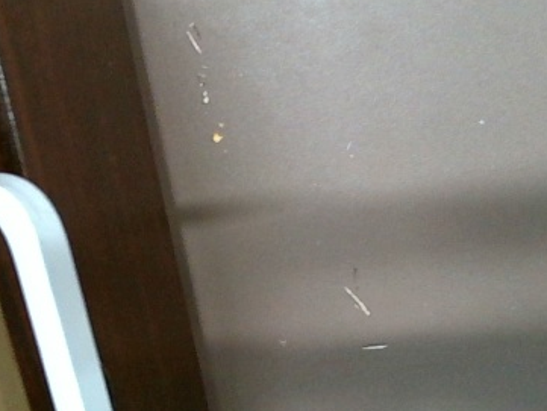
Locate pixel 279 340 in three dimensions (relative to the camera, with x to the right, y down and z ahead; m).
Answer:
(0.002, 0.066, 0.288)

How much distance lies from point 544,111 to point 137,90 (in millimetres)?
172

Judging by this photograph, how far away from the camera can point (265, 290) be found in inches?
11.20

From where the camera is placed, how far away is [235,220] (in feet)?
0.92

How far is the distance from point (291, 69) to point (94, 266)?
12.2cm

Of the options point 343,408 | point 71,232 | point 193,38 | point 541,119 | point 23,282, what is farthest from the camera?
point 343,408

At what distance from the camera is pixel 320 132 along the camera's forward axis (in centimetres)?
26.5

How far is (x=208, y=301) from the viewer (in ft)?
0.96

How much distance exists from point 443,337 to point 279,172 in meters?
0.10

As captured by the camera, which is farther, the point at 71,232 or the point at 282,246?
the point at 282,246

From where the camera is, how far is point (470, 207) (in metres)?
0.26

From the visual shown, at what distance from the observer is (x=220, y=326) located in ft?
0.96

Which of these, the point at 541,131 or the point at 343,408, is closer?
the point at 541,131

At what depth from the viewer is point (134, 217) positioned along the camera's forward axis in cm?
24.3

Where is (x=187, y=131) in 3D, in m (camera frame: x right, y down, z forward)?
(-0.041, -0.035, 0.276)

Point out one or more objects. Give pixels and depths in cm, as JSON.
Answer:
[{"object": "white handle", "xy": [55, 322], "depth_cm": 13.3}]

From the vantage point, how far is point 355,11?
0.824 ft

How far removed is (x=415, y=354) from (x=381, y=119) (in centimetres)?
10.9
